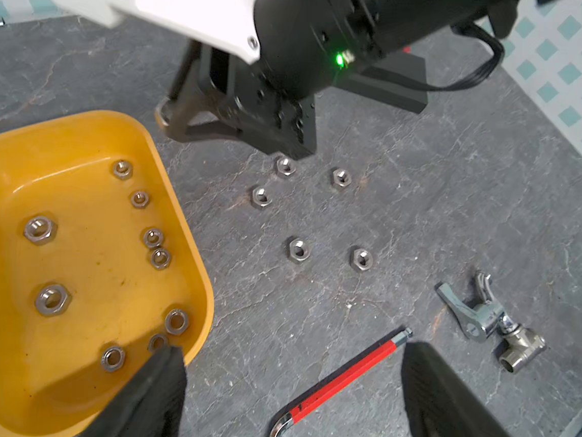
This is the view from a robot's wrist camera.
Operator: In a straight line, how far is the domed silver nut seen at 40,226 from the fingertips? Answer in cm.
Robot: approx 34.7 centimeters
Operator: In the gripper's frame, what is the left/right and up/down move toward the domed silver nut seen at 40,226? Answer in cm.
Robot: The in-plane displacement from the gripper axis to the domed silver nut seen at 40,226 amounts to 24.6 centimeters to the left and 11.1 centimeters down.
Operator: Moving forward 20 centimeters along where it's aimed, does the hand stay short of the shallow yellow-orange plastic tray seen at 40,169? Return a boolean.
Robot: True
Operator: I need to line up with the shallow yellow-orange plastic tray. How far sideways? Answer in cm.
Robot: For the shallow yellow-orange plastic tray: 25.8 centimeters to the left.
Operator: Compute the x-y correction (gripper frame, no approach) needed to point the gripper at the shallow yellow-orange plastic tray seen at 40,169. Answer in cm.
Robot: In the tool frame, pointing the fingers straight at the shallow yellow-orange plastic tray seen at 40,169 calls for a shift of 25.8 centimeters to the left and 7.1 centimeters down.
